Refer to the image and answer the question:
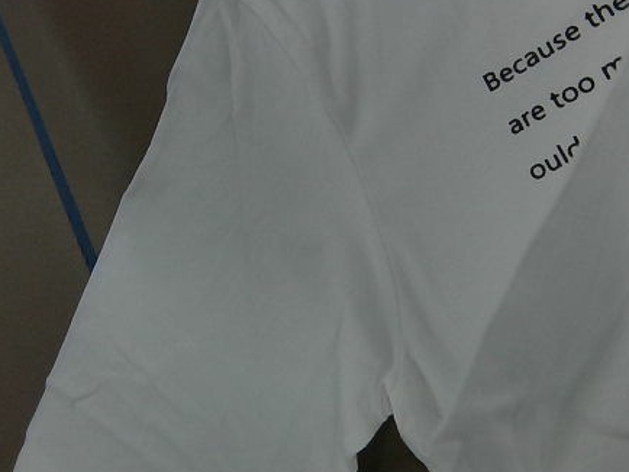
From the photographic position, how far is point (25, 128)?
45.4 cm

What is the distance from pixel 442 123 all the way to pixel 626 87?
8.1cm

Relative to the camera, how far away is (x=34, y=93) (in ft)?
1.475

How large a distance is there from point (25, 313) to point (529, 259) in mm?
334

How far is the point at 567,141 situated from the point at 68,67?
0.312 meters

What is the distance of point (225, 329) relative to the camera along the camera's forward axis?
37.8 cm

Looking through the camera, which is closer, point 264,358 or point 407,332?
point 407,332

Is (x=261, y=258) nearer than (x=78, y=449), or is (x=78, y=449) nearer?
(x=261, y=258)

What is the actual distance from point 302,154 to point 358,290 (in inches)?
3.04

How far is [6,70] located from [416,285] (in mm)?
325

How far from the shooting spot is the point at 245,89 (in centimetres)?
36.8

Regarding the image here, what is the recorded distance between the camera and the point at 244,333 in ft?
1.222

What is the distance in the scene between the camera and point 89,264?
429mm

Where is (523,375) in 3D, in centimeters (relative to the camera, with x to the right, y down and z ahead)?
(9.3, 6.2, 29.6)

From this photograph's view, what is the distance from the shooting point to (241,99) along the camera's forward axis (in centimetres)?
37.0

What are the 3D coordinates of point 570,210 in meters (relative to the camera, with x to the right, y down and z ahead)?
(0.111, -0.011, 0.285)

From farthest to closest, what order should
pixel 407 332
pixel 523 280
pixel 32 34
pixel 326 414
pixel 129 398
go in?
pixel 32 34 > pixel 129 398 > pixel 326 414 > pixel 407 332 > pixel 523 280

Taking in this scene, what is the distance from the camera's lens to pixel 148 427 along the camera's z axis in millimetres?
408

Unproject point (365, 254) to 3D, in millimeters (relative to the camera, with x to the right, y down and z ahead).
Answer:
(26, 9, 335)

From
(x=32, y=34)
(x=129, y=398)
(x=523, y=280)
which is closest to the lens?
(x=523, y=280)

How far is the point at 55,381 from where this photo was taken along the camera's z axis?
44.5 centimetres

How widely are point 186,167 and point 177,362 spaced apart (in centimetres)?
11.3

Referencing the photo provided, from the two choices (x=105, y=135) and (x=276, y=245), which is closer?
(x=276, y=245)
